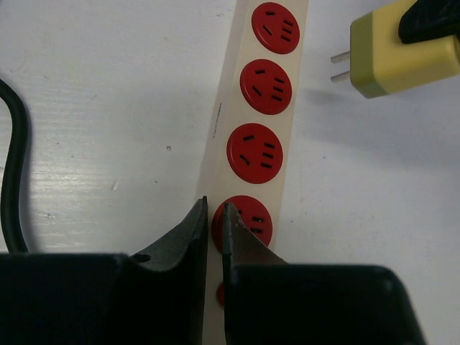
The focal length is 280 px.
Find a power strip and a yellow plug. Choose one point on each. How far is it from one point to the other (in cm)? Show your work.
Power strip: pixel (243, 168), depth ≈ 15.8 cm
Yellow plug: pixel (387, 66), depth ≈ 13.4 cm
Offset across the image ≈ 8.4 cm
Depth offset = 15.8 - 13.4 = 2.4 cm
Total distance = √(offset across the image² + depth offset²) = √(8.4² + 2.4²) = 8.7 cm
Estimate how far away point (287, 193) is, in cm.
20.6
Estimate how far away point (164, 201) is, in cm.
17.2
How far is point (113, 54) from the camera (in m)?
0.173
